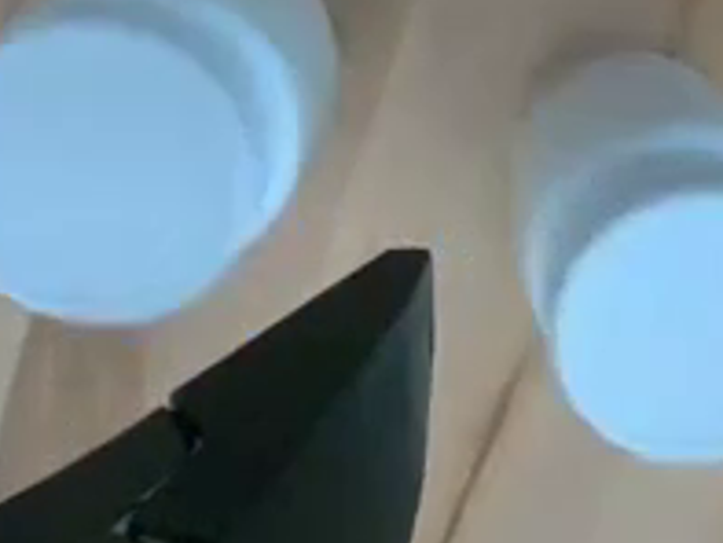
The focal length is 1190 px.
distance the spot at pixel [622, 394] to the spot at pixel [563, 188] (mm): 30
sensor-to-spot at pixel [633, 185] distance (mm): 138
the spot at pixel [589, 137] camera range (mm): 162
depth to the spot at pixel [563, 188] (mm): 153
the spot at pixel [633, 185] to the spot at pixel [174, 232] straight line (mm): 52
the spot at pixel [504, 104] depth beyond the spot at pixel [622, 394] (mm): 64
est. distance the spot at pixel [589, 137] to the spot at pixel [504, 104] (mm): 40
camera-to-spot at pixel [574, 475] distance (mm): 223
